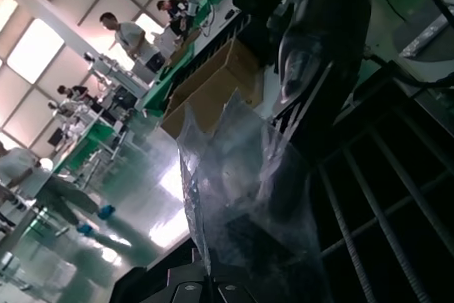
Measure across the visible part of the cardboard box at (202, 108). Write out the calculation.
Real size ~ 37.6 cm
Opposite edges: (172, 136), (256, 60)
Apparent size = sqrt((256 - 172)**2 + (136 - 60)**2) = 113 px
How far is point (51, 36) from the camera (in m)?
7.539
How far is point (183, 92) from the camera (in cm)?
138.1
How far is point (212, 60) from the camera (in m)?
1.346
